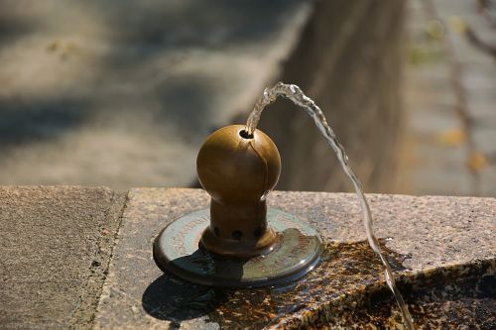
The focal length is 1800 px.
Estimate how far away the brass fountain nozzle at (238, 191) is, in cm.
121.4
